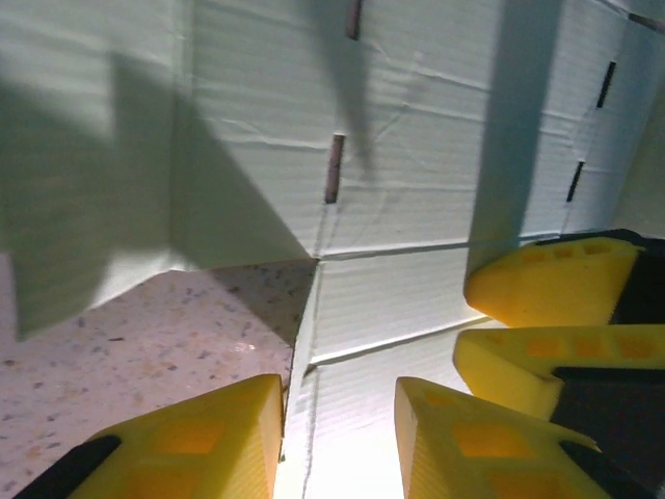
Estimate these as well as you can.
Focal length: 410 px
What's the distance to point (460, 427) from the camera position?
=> The distance between the camera and point (460, 427) comes out to 6.8 cm.
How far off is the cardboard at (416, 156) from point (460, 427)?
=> The direct distance between point (460, 427) and the cardboard at (416, 156) works out to 9.2 cm.
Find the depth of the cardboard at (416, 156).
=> The camera depth at the cardboard at (416, 156) is 13.7 cm.
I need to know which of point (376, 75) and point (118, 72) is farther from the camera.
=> Given point (376, 75) and point (118, 72), the farther one from the lens is point (376, 75).
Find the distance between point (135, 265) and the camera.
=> The camera sees point (135, 265) at a depth of 9.8 cm.
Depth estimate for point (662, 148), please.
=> Point (662, 148) is at a depth of 24.9 cm.
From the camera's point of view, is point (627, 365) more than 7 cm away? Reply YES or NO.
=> YES
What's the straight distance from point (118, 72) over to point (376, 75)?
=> From point (118, 72) to point (376, 75) it is 6.8 cm.
